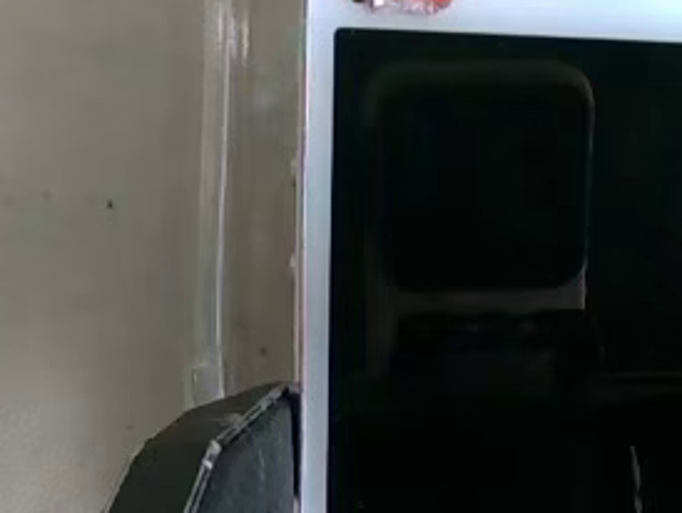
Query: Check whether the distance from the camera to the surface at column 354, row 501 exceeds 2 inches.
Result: yes
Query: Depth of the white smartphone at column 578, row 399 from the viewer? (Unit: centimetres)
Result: roughly 9.4 centimetres
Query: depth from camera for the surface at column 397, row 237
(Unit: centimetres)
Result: roughly 9.6 centimetres
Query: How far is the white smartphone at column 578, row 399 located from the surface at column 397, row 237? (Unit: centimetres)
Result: roughly 2.4 centimetres
